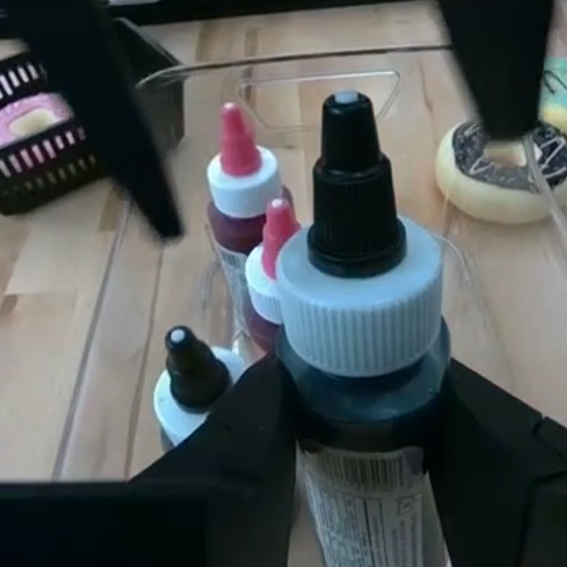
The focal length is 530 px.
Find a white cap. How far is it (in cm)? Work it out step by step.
Position in the image: (361, 322)
Edges: (281, 309), (442, 290)
Span in the image = √((442 - 281)² + (309 - 290)²) = 162 px
Real span ≈ 2.5 cm
Depth = focal length × real span / span in the image = 530 × 2.5 / 162 = 8.2 cm
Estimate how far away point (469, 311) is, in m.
0.271
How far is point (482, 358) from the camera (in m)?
0.253
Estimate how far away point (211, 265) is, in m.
0.302
